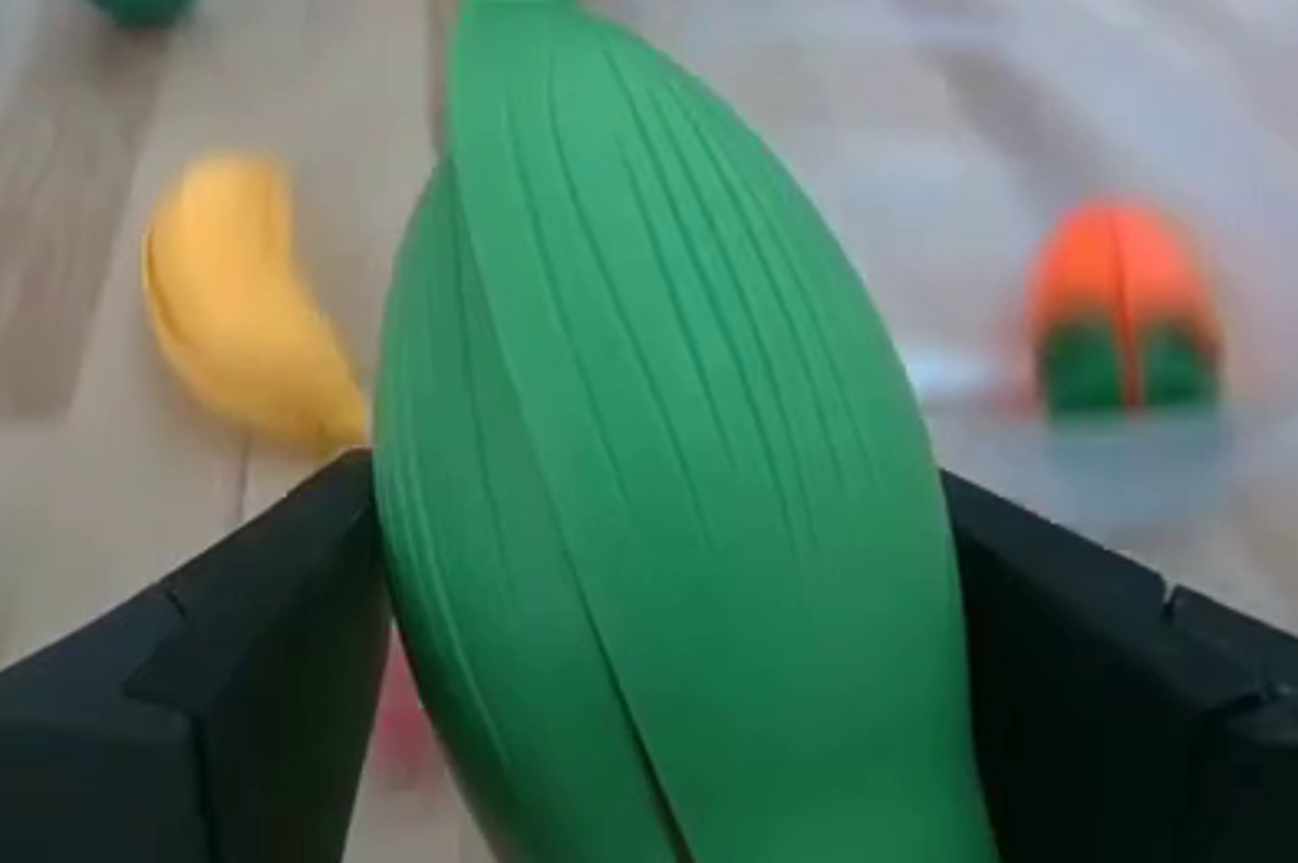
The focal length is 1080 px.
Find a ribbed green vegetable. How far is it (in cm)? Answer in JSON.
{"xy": [660, 449], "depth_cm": 7.4}
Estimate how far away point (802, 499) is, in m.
0.074
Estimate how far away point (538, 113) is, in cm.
8.6
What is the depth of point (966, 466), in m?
0.242
